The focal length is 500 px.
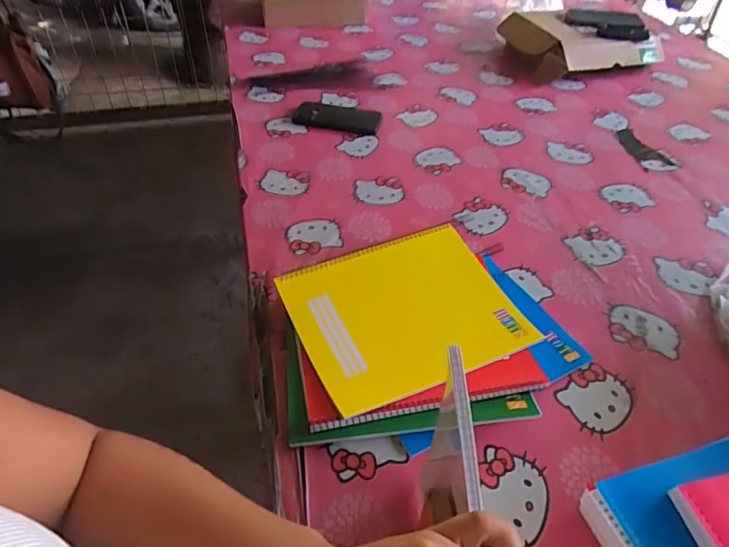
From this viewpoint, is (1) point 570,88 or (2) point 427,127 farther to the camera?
(1) point 570,88

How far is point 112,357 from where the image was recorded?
1744mm

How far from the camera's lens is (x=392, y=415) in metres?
0.503

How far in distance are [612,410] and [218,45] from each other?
2.176m

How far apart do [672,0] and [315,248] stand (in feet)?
6.374

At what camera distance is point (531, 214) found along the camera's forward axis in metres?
0.781

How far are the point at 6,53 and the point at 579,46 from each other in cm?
150.3

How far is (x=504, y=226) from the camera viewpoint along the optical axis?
2.477 feet

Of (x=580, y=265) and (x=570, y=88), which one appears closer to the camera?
(x=580, y=265)

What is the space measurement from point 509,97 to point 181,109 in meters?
1.089

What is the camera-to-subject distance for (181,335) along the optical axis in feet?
5.797

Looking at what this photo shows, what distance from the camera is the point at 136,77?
207.7cm

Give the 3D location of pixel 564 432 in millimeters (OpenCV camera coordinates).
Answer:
(208, 165, 526)

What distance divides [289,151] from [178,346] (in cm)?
108.4

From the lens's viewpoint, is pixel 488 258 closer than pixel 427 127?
Yes

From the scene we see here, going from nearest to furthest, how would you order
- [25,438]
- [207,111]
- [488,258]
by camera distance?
[25,438] < [488,258] < [207,111]

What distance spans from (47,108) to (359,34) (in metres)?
0.967

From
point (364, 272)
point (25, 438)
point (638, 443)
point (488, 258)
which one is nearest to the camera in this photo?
point (25, 438)

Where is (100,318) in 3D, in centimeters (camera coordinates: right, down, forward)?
(-94.5, 16.0, 180.0)

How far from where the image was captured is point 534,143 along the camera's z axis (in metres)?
0.940

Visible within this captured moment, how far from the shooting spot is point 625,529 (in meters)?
0.409

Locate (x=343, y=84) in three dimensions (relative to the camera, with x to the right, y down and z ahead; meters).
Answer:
(-0.045, -0.400, 1.059)

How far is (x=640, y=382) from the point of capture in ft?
1.882
